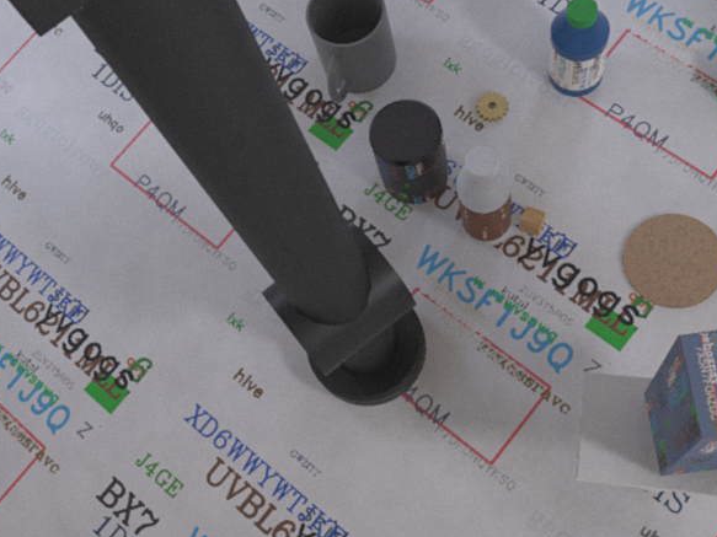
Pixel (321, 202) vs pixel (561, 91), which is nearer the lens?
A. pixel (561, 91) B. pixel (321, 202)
B
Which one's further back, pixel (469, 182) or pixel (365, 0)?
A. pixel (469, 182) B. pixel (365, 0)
B
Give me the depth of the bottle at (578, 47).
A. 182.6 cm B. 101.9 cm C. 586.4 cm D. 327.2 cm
B
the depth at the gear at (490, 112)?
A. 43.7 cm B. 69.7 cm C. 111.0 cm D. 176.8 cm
C
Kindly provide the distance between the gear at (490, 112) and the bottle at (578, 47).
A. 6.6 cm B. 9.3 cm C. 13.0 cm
C
